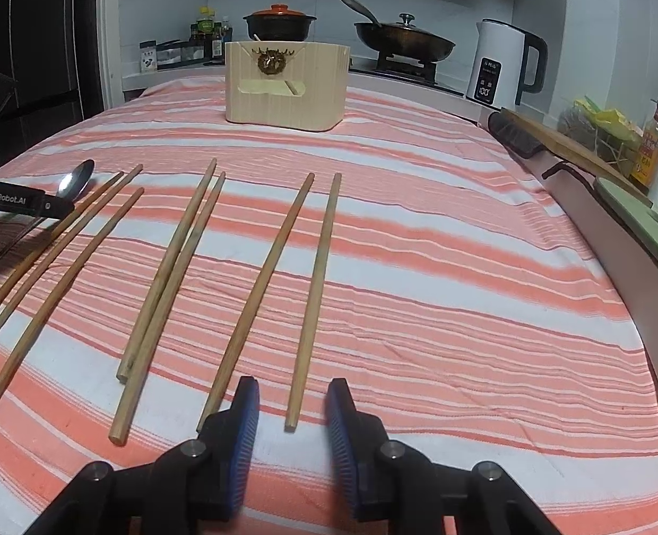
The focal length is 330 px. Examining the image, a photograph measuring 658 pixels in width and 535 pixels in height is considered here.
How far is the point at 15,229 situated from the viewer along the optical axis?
189 millimetres

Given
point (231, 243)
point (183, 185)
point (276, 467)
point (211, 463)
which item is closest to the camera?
point (211, 463)

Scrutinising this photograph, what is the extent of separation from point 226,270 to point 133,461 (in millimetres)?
113

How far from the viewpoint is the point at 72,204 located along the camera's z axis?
0.692ft

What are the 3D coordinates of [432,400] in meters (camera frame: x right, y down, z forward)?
(0.045, 0.055, 0.126)

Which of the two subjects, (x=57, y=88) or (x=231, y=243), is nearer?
(x=231, y=243)

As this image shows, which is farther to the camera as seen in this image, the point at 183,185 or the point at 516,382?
the point at 183,185

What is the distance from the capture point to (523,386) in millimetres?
135

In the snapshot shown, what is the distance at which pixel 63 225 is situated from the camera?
19.7 centimetres

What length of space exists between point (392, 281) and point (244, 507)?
140 millimetres

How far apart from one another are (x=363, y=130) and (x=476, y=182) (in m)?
0.184

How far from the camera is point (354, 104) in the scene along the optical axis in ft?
1.983

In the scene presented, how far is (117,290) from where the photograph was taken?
15.2cm

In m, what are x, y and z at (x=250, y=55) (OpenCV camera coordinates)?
(-0.096, -0.290, 0.365)

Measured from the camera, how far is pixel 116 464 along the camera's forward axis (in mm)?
81

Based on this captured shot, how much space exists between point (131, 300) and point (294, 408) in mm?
103

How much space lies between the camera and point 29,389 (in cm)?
9.1

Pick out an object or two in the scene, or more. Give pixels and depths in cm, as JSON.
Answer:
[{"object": "beige ribbed utensil holder", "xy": [287, 87], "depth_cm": 38.5}]
